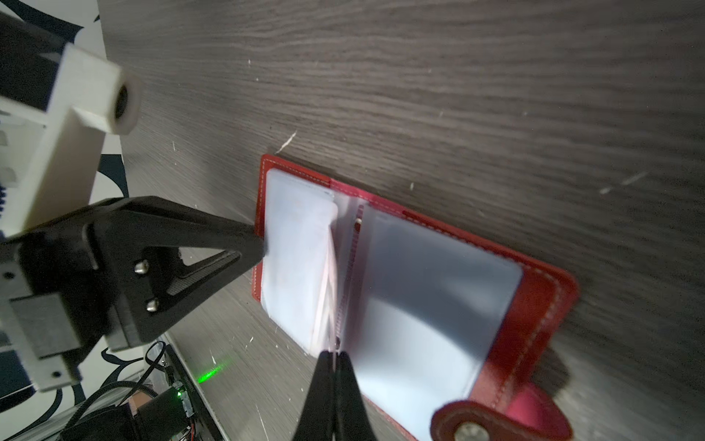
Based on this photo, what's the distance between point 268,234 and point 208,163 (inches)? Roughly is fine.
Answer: 4 in
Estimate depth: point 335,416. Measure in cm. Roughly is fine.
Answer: 7 cm
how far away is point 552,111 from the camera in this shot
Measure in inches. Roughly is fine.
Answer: 3 in
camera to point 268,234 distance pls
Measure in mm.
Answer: 165 mm
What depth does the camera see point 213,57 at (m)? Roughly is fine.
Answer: 0.18 m
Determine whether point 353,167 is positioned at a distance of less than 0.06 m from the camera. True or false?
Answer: false
